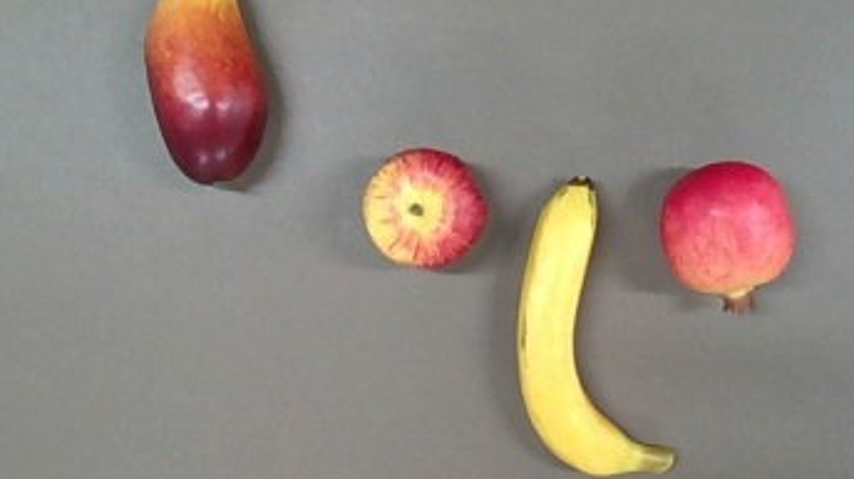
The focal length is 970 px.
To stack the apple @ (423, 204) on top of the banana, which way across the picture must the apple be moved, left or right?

right

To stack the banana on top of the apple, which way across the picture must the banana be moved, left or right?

left

